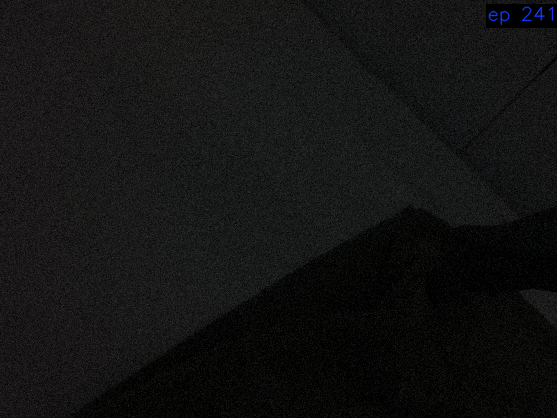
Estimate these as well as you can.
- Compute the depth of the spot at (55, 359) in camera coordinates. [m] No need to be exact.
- 0.21 metres
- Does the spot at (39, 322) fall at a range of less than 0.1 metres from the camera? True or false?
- False
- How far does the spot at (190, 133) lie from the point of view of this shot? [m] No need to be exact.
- 0.40 metres
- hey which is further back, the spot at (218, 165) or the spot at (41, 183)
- The spot at (218, 165)
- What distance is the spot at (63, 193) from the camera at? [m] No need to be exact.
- 0.28 metres
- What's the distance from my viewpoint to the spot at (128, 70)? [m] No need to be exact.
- 0.41 metres
